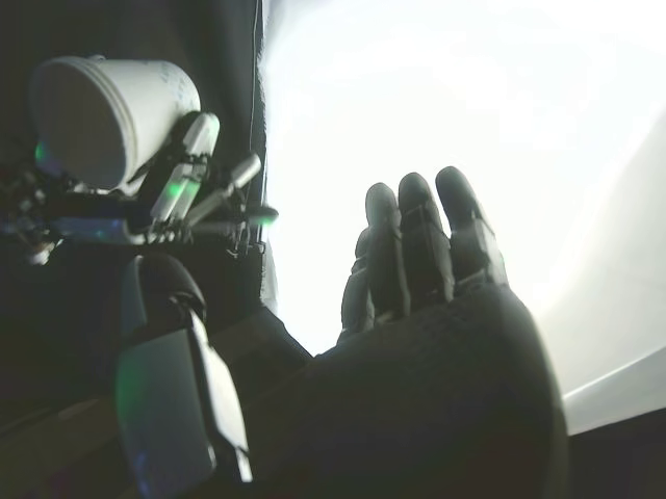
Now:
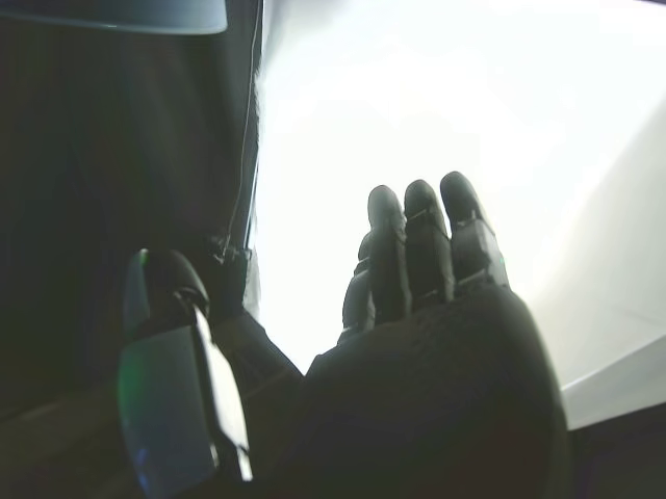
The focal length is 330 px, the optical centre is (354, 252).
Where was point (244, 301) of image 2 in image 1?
[261, 296]
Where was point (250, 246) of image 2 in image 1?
[263, 240]
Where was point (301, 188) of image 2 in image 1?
[311, 176]
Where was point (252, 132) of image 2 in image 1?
[258, 121]
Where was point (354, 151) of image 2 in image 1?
[364, 132]
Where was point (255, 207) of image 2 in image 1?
[266, 200]
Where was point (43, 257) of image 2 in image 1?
[61, 259]
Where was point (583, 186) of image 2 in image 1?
[623, 152]
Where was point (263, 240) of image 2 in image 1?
[277, 233]
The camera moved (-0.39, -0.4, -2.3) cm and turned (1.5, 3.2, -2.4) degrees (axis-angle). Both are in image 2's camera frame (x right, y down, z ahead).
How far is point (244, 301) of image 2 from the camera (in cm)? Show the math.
Same point in image 1: (261, 296)
Lens distortion: small
Corrected for the turn = (261, 296) rotated by (-1.5, -3.2, 2.4) degrees = (238, 301)
Disparity in x = 238 − 244 = -6 px, too small to triangulate
Depth by eye ≈ 85.2 cm
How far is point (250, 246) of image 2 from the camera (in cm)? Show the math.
Same point in image 1: (263, 240)
Lens distortion: small
Corrected for the turn = (263, 240) rotated by (-1.5, -3.2, 2.4) degrees = (243, 244)
Disparity in x = 243 − 250 = -7 px, too small to triangulate
Depth by eye ≈ 64.7 cm
